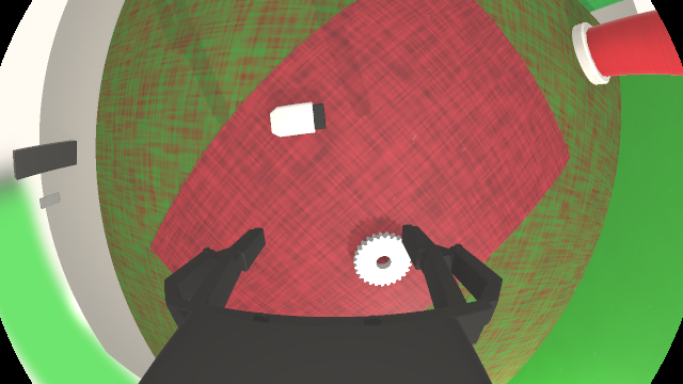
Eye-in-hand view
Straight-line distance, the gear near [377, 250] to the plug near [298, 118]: 125 millimeters.
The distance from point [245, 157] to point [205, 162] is 44 millimeters.
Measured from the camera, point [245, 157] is 180 millimeters away.
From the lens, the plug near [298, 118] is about 164 millimeters away.
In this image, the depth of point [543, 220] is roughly 189 millimeters.
